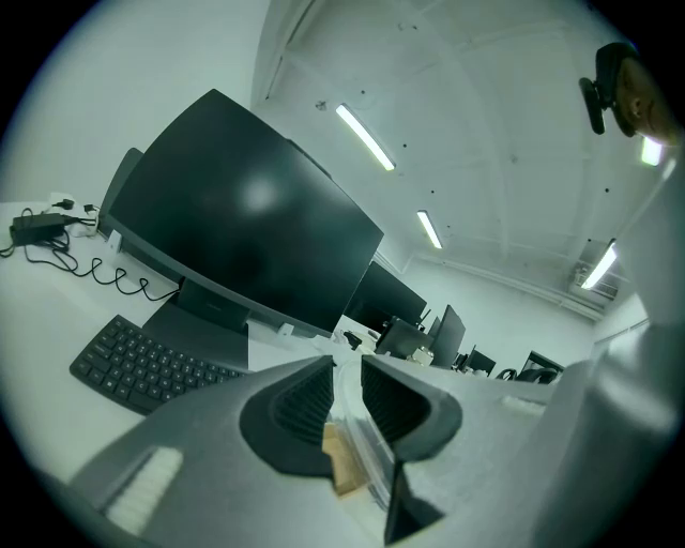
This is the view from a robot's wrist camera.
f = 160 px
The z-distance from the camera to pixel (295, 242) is 1 ft.
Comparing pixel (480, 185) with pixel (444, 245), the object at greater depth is pixel (444, 245).
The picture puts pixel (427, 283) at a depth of 13 ft.
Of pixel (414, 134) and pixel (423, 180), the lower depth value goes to pixel (414, 134).
